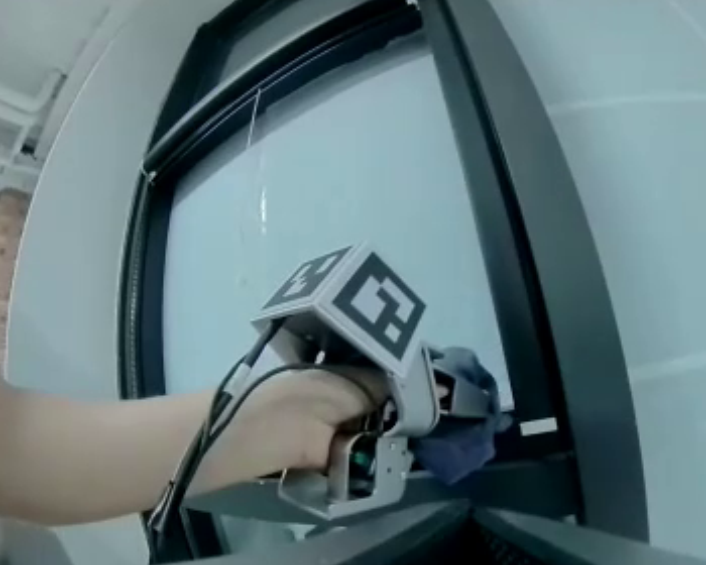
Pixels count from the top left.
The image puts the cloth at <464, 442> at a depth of 20.5 cm.
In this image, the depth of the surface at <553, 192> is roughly 24.9 cm.
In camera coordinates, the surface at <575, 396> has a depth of 18.8 cm.
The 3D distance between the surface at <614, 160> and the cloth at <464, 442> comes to 39.2 cm.
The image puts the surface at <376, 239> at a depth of 46.8 cm.
